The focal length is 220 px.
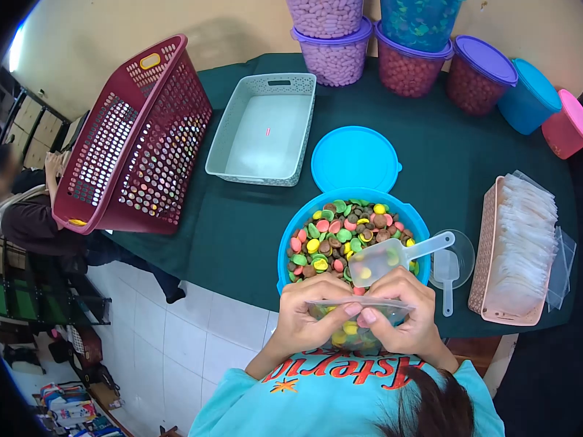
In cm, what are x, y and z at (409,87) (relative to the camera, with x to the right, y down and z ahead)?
(30.8, -35.1, 46.0)

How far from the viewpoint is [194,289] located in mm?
1355

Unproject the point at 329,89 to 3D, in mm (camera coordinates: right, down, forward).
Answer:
(104, -370, 560)

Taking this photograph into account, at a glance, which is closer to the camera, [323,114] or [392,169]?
[392,169]

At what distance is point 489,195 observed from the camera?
0.36 meters

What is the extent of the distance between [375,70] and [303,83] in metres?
0.23

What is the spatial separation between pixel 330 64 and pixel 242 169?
35.7cm

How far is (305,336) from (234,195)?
440mm

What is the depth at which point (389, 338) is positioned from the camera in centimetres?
16.4

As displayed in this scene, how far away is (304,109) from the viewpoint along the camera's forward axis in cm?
56.3

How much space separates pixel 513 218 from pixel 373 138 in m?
0.38

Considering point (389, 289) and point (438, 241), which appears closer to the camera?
point (389, 289)

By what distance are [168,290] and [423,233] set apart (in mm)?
1389

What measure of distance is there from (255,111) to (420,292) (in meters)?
0.62

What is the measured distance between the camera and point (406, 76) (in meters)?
0.43

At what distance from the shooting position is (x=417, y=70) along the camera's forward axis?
1.277 feet

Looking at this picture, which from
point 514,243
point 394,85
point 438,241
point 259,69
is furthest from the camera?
point 259,69

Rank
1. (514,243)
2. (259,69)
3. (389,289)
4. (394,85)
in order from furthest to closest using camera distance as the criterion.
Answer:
1. (259,69)
2. (394,85)
3. (514,243)
4. (389,289)

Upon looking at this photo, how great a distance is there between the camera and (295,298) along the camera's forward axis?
0.625 feet

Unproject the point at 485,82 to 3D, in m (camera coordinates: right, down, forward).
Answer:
(0.480, -0.344, 0.319)

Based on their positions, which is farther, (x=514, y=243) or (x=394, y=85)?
(x=394, y=85)

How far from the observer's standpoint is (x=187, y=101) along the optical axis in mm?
504

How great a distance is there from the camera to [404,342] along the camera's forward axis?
0.16m
